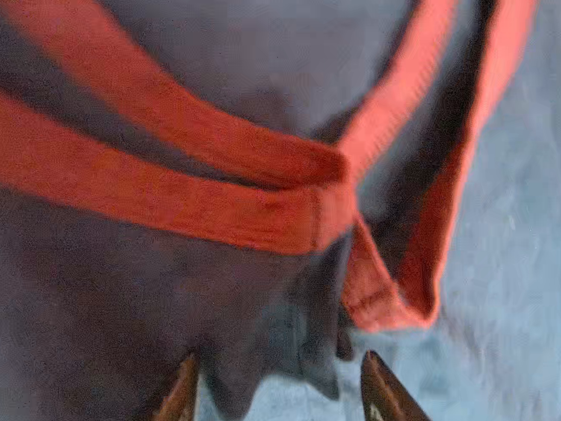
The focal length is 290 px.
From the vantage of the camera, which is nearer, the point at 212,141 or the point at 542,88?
the point at 212,141

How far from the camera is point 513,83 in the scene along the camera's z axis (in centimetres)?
10.5

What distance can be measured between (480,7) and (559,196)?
7.7 cm

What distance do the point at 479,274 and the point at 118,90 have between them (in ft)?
0.446

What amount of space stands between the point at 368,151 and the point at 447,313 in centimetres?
6.7

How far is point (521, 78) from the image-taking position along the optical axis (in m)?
0.106

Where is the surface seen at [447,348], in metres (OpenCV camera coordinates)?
(0.065, 0.050, 0.113)

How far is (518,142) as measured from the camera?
108mm

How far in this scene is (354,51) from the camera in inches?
3.50

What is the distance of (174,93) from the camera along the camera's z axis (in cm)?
8.3

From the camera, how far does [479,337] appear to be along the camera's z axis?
116 mm

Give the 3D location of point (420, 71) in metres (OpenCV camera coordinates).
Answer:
(0.045, -0.042, 0.092)

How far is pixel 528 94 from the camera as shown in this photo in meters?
0.107

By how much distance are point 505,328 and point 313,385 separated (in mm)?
82

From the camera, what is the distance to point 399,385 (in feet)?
0.258

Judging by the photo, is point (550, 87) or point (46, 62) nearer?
point (46, 62)

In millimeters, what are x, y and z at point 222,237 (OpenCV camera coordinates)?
(-18, 8, 90)

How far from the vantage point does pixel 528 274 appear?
11.6 centimetres

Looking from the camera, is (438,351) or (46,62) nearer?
(46,62)

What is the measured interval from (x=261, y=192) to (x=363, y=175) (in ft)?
0.116
